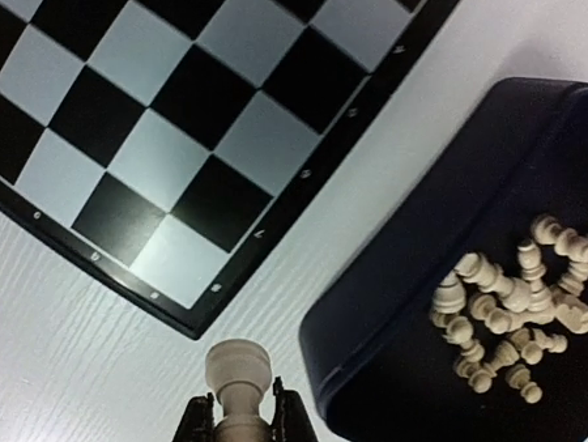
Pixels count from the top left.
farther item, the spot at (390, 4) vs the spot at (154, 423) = The spot at (154, 423)
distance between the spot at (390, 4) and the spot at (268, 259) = 12.6 cm
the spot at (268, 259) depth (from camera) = 21.2 cm
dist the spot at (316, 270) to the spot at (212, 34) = 11.8 cm
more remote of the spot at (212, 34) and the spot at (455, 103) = The spot at (455, 103)
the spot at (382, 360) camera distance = 23.5 cm
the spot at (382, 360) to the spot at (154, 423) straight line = 13.4 cm
